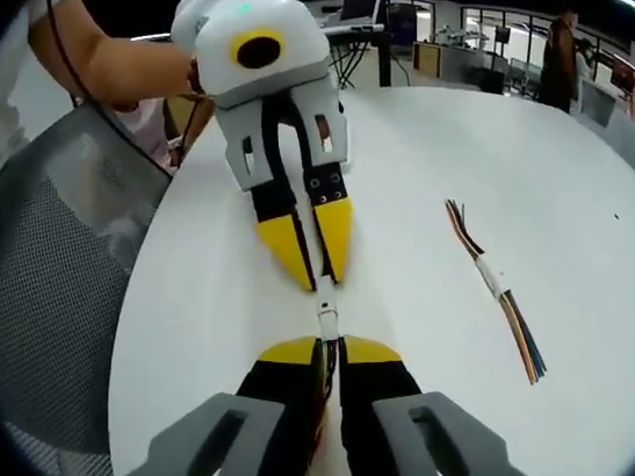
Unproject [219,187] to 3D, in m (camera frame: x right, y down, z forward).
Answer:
(-0.107, -0.054, 0.249)

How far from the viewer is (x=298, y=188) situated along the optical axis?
0.751 feet

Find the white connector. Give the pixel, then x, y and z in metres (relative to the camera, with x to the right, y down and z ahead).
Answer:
(327, 322), at (0.006, 0.048, 0.134)

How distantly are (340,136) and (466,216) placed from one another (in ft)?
0.415

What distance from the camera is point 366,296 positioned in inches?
5.72

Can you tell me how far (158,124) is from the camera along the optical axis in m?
0.602

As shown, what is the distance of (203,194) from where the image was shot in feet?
0.806

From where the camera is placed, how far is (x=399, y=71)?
3427 mm

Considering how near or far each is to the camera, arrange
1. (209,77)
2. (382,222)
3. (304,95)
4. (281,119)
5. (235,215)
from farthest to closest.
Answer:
(235,215)
(382,222)
(281,119)
(304,95)
(209,77)

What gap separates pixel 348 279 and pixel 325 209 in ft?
0.155

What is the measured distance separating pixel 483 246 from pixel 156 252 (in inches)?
10.99

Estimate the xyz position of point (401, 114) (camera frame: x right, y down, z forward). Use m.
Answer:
(0.134, -0.200, 0.344)

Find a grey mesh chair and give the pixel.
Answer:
(43,273)

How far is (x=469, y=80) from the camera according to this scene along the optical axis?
10.699 feet

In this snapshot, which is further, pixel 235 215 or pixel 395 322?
pixel 235 215

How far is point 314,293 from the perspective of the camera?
152 millimetres

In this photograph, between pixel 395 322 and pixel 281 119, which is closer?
pixel 395 322

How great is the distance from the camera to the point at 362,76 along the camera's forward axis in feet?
9.135

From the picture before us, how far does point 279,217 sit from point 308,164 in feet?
0.117
